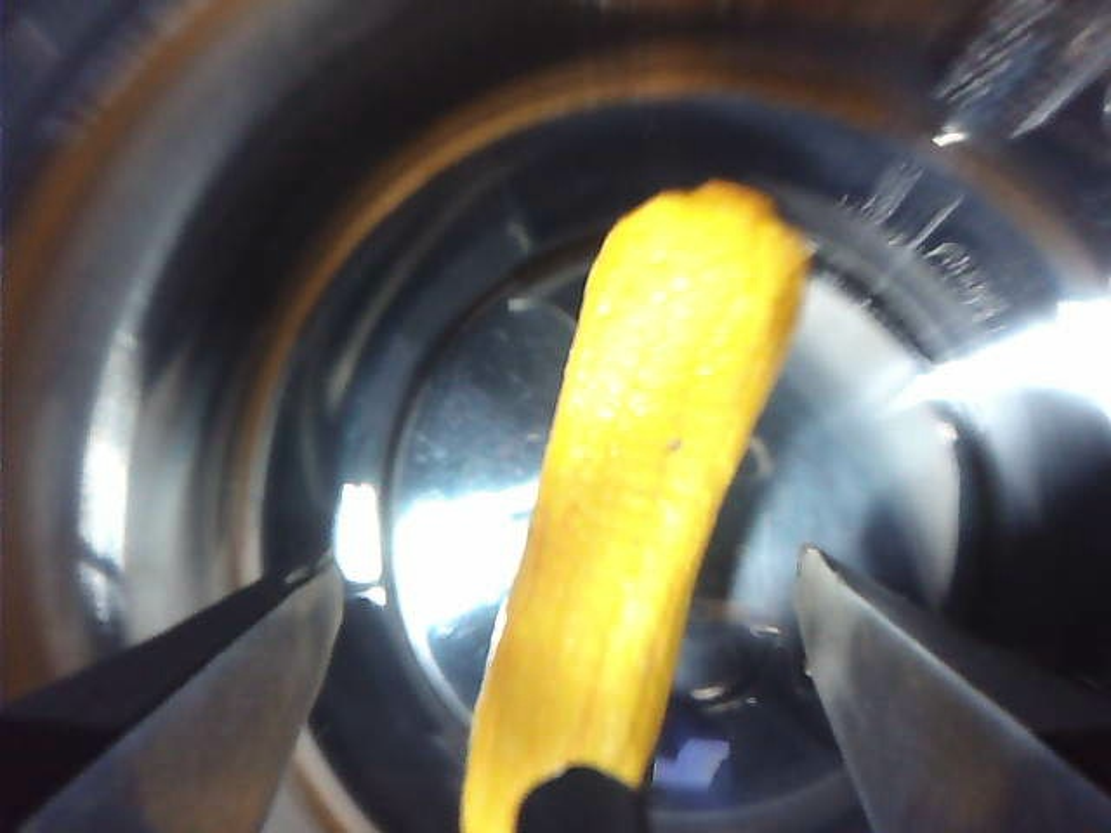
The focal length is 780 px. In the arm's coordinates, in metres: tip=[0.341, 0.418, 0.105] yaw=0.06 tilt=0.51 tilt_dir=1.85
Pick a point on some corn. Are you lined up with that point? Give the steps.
Corn: at (653, 504)
Spot straight below the gripper: (568, 565)
Offset right in the picture ≈ 0.015 m
Offset up in the picture ≈ 0.010 m
Picture right, in the arm's axes = (cos(yaw), sin(yaw)) = (cos(0.06), sin(0.06)) = (0.998, 0.060)
Picture up, in the arm's axes = (-sin(yaw), cos(yaw)) = (-0.060, 0.998)
Move = offset right × picture right + offset up × picture up = 0.015 × (0.998, 0.060) + 0.010 × (-0.060, 0.998) = (0.014, 0.011) m
Goal = tip + move = (0.341, 0.418) + (0.014, 0.011) = (0.355, 0.429) m
Length of the move = √(0.014² + 0.011²) = 0.018 m
Lined up (within 0.02 m)? 0.018 < 0.02, so yes
